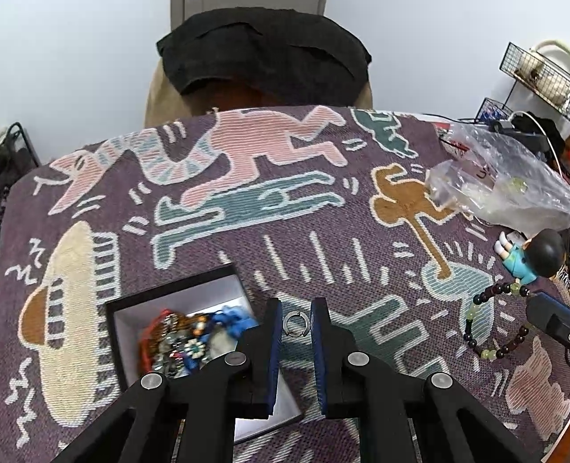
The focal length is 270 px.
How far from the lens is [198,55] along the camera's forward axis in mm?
435

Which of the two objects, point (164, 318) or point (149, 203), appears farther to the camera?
point (149, 203)

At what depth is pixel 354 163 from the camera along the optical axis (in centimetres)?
37.6

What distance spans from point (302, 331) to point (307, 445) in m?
0.10

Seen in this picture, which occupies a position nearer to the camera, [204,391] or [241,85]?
[204,391]

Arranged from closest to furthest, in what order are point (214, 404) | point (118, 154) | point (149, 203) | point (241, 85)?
point (214, 404) → point (149, 203) → point (118, 154) → point (241, 85)

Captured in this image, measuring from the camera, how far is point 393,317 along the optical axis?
0.772ft

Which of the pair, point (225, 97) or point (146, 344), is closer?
point (146, 344)

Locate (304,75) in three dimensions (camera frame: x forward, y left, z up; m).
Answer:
(0.507, -0.039, 0.326)

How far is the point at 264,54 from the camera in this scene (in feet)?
1.62

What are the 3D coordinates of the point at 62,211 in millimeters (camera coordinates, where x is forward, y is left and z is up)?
(270, 290, 27)

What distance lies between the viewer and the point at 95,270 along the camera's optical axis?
0.23 meters

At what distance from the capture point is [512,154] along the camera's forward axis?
325 millimetres

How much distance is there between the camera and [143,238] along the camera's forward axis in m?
0.26

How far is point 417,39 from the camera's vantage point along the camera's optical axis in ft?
2.63

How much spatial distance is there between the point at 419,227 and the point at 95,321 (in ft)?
1.22

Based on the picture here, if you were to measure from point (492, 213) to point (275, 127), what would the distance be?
1.057ft

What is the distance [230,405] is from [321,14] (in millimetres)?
1822

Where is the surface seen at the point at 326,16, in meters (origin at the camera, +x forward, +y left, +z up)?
(1.244, -0.232, 1.279)

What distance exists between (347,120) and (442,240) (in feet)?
0.78

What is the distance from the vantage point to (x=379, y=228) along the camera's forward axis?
303mm

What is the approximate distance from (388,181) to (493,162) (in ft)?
0.65

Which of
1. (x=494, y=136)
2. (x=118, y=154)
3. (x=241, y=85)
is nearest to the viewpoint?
(x=118, y=154)
